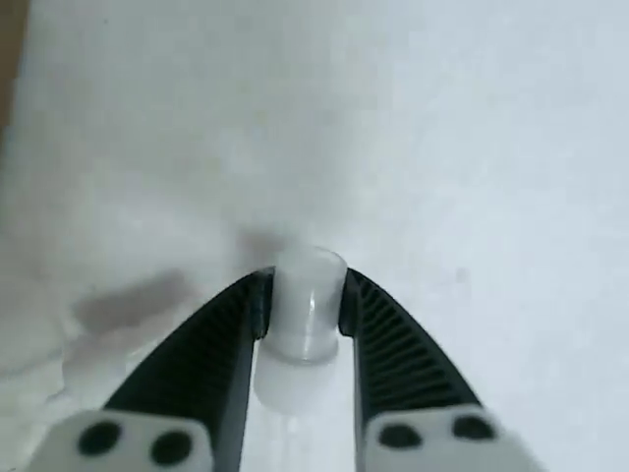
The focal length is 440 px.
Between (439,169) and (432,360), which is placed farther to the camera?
(439,169)

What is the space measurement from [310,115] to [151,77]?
0.042 meters

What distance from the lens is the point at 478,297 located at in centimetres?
14.3

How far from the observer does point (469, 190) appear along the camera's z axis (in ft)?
0.423

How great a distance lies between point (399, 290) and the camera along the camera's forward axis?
141 mm

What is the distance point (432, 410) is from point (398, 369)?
14 mm

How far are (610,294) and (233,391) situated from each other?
124 millimetres

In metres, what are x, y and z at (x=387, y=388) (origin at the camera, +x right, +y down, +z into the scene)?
(0.013, 0.031, 0.091)

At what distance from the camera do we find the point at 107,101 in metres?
0.117

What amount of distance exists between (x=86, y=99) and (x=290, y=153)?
55 millimetres

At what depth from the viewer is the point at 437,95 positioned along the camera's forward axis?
0.389 ft

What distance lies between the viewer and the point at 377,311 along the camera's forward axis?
115 mm

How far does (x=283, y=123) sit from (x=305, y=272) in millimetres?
41

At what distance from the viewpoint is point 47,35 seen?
0.110 meters

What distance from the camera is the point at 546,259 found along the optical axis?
13.8 cm

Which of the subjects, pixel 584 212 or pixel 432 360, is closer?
pixel 432 360

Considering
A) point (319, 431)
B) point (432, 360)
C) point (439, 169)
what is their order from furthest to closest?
point (319, 431) > point (439, 169) > point (432, 360)

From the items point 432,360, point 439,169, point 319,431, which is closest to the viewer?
point 432,360

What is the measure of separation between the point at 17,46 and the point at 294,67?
6.8cm

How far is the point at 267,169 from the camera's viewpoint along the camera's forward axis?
12.5cm

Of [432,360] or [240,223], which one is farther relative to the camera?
[240,223]

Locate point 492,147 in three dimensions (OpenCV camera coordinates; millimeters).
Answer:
(48, -25, 124)

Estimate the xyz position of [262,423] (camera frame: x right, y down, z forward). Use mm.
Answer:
(-22, 68, 161)
